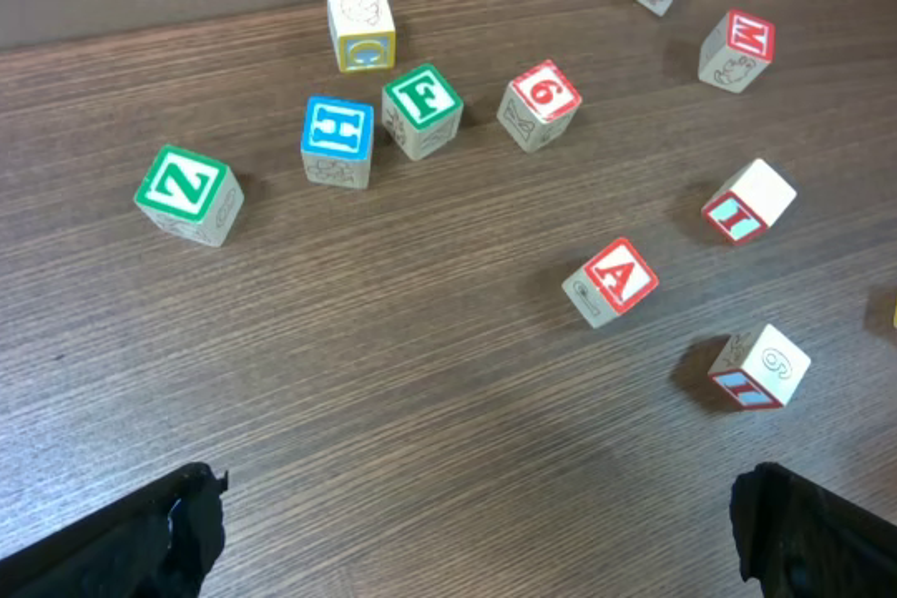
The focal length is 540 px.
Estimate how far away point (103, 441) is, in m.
0.222
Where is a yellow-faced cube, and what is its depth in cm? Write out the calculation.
Pixel: (362, 40)
Edges: (333, 36), (394, 36)
Size in pixels = 394 − 333 = 61 px
Real size ≈ 3.0 cm
Distance = focal length × real size / size in pixels = 540 × 3.0 / 61 = 26.6 cm
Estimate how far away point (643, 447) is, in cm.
26.7
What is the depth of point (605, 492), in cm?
25.8
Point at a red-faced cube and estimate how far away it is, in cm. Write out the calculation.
Pixel: (540, 100)
Edges: (508, 130), (568, 81)
Size in pixels = √((568 − 508)² + (130 − 81)²) = 77 px
Real size ≈ 3.9 cm
Distance = focal length × real size / size in pixels = 540 × 3.9 / 77 = 27.4 cm
